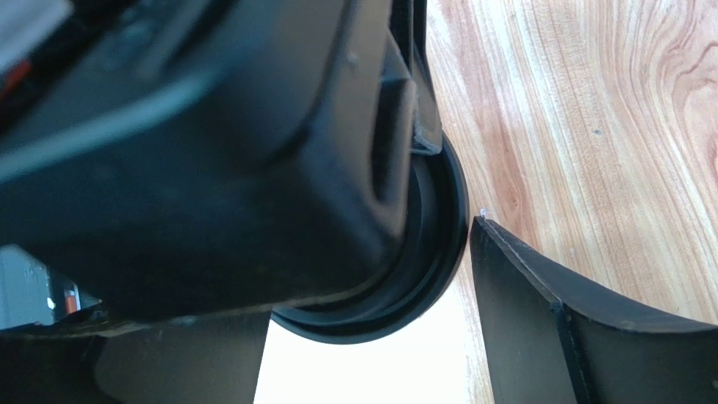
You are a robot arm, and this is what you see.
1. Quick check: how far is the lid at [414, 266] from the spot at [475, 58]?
13.7cm.
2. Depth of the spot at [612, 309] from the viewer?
7.6cm.
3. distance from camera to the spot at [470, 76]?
23.5cm.
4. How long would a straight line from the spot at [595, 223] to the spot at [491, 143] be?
6.1cm.
